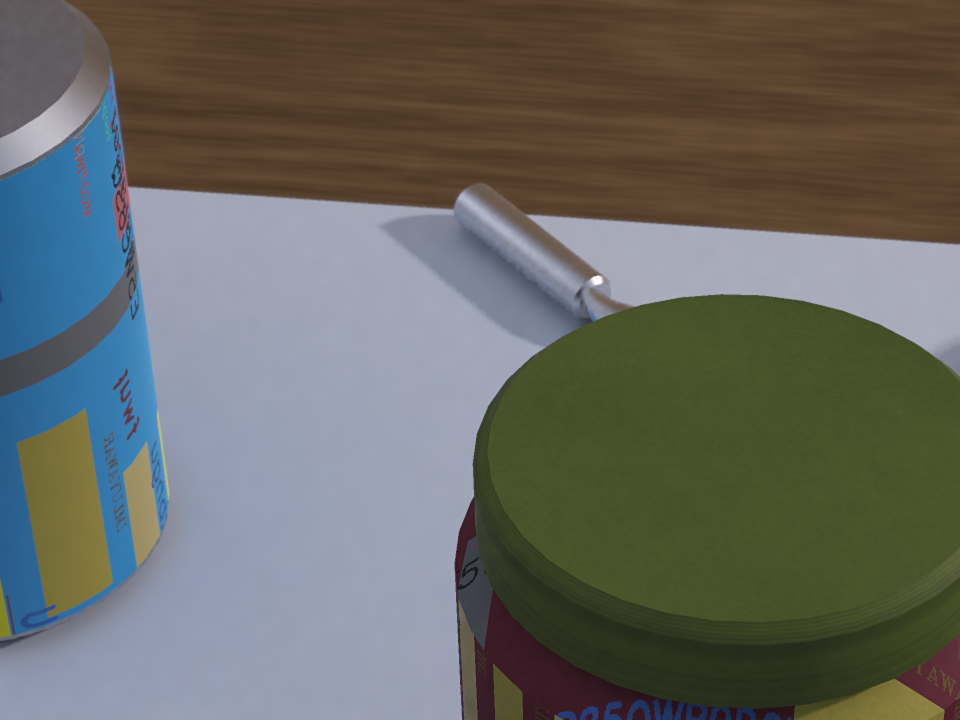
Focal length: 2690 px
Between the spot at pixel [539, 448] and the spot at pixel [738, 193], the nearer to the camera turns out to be the spot at pixel [539, 448].
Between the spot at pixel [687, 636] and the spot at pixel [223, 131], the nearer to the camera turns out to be the spot at pixel [687, 636].
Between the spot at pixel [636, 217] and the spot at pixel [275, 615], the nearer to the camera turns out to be the spot at pixel [275, 615].
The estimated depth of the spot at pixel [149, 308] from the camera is 0.595 m.
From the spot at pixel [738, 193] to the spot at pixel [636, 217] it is 0.035 m.
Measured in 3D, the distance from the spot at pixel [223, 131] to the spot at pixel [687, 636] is 0.575 m.
